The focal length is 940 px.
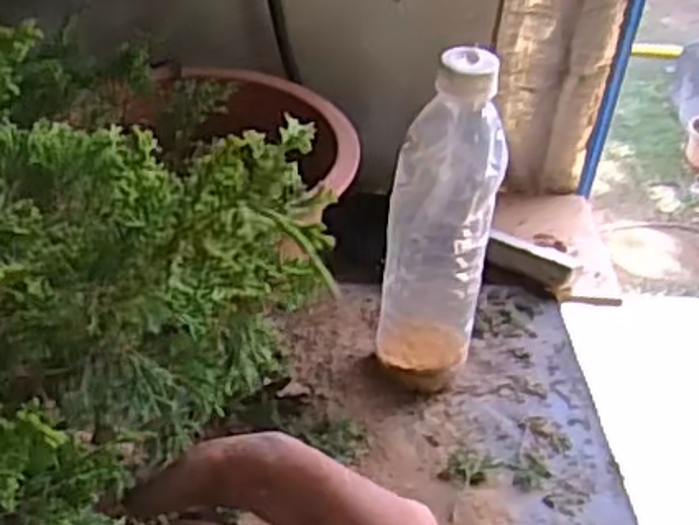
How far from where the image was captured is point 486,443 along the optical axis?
569mm

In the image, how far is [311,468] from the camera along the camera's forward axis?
278 millimetres

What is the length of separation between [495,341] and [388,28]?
27.0 cm

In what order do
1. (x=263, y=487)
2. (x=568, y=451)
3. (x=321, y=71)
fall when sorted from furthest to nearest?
(x=321, y=71) → (x=568, y=451) → (x=263, y=487)

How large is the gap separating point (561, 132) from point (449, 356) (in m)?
0.28

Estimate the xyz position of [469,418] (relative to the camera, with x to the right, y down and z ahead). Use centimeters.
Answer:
(7.5, 9.9, 58.5)

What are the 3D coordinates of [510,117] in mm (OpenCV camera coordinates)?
(132, -117, 806)

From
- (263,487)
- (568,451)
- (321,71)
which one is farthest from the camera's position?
(321,71)

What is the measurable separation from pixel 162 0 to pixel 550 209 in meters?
0.36

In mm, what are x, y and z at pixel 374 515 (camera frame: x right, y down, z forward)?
(7, 75, 272)

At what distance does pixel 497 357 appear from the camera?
2.092 ft

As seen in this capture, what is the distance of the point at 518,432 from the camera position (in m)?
0.58

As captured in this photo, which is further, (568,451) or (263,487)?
(568,451)

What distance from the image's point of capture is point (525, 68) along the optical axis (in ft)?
2.58

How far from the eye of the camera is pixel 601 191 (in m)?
2.26

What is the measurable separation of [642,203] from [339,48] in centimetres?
170.7

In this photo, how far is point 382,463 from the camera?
54.8cm

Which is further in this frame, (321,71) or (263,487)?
(321,71)

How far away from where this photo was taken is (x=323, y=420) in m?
0.57

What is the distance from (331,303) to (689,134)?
2.10m

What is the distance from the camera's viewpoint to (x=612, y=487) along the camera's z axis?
1.795 ft

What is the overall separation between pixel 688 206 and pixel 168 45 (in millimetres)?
1776
